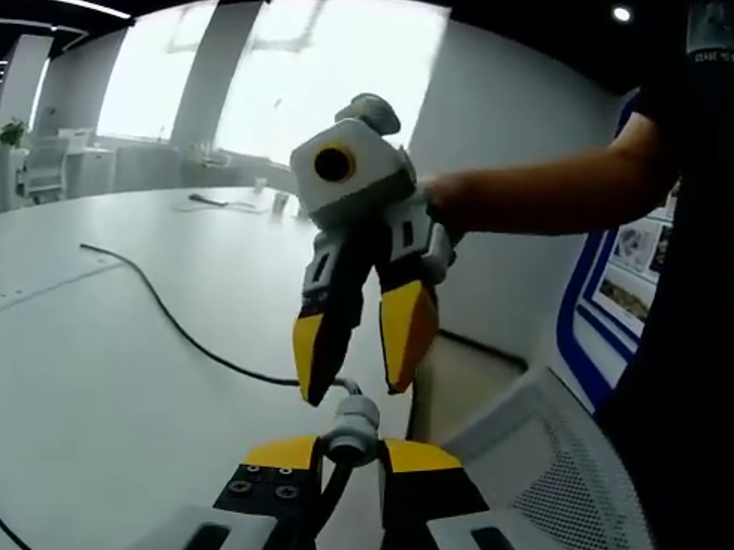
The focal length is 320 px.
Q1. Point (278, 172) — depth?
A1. About 2.65 m

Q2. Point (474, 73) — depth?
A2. About 2.07 m

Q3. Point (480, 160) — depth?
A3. About 2.24 m

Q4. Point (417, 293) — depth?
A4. About 0.15 m

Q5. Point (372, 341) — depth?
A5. About 0.54 m

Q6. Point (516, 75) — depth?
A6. About 1.99 m

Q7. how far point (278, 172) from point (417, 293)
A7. About 2.78 m

